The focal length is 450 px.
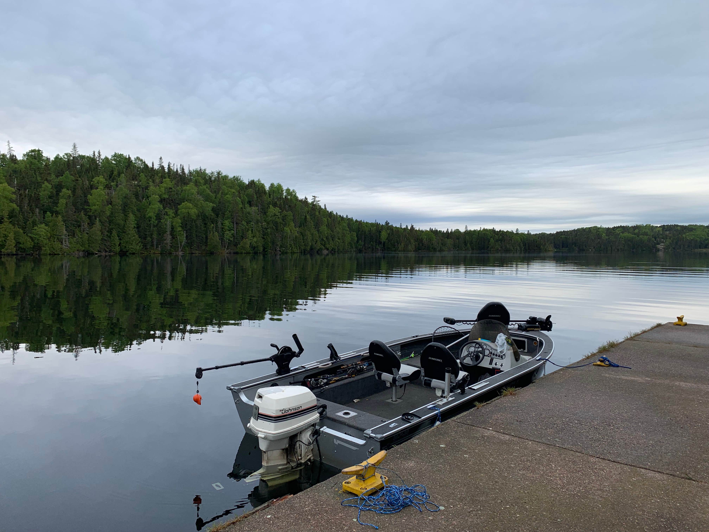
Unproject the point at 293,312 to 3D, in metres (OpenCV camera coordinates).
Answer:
(-2.76, 2.11, 20.14)

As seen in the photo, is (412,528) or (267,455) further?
(267,455)

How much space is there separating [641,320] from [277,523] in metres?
21.3

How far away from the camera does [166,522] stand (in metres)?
5.08

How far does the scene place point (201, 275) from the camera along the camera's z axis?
41844 millimetres

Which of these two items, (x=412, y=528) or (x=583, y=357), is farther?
(x=583, y=357)

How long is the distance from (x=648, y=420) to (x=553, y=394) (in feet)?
4.83

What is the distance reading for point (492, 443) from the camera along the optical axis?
5.28 meters

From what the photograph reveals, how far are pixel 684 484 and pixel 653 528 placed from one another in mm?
1047

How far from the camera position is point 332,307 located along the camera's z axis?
859 inches

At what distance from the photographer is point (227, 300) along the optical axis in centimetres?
2395

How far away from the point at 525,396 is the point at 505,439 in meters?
2.05

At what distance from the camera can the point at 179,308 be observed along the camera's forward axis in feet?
68.2

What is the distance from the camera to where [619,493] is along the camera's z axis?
13.6 feet

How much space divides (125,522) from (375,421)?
307 cm

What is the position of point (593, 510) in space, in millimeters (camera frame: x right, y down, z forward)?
(2062, 2111, 3846)

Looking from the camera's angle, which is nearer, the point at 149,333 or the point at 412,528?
the point at 412,528

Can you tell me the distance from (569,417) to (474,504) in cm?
302

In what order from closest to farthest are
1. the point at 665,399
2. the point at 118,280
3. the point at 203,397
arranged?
the point at 665,399 → the point at 203,397 → the point at 118,280

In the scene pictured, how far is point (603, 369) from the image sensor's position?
29.6ft

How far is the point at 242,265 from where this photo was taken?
62.2 meters

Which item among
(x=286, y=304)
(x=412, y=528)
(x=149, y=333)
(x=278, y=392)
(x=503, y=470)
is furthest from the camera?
(x=286, y=304)

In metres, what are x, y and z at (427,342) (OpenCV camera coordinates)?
(1.79, 1.88, 10.95)
